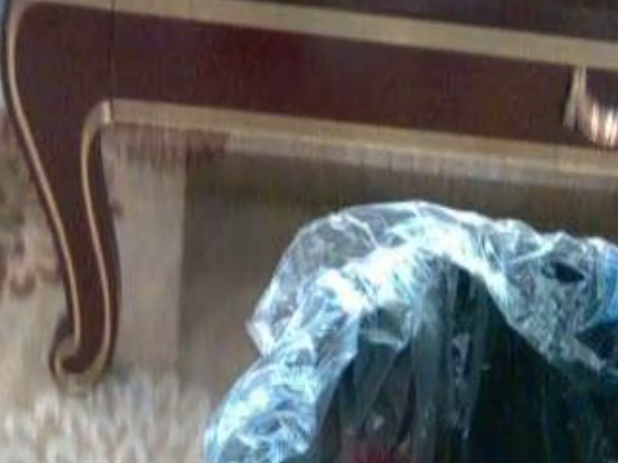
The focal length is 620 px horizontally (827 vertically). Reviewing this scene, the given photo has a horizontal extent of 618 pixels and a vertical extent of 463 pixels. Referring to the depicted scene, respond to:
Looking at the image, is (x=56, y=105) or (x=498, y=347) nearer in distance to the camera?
(x=498, y=347)

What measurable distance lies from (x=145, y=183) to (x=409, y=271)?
1063 millimetres

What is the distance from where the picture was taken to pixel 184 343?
0.92 m

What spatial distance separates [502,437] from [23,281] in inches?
34.79

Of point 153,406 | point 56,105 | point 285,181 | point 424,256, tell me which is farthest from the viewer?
point 285,181

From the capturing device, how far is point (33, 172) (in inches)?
26.98

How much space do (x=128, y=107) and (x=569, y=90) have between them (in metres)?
0.49

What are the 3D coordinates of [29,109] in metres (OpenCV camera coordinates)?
(-0.310, -0.104, 0.657)

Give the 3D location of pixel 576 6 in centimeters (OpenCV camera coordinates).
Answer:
(27.0, -17.2, 71.1)

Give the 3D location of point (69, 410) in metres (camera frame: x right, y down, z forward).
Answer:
(-0.324, 0.180, 0.787)

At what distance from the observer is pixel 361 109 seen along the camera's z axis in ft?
2.37

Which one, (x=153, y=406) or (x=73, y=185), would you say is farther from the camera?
(x=153, y=406)

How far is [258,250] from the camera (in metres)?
1.14

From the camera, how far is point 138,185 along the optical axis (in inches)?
47.69

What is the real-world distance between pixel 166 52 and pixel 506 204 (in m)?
0.96

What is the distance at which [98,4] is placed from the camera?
0.63m

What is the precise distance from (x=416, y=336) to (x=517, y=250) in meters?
0.04

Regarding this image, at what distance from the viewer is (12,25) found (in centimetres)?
61.6

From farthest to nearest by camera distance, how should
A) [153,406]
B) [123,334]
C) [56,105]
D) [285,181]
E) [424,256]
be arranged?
[285,181]
[123,334]
[153,406]
[56,105]
[424,256]

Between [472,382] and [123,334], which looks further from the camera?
[123,334]

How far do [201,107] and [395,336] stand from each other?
0.50 meters

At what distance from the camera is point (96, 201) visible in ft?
2.36

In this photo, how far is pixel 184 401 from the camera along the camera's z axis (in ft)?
2.77
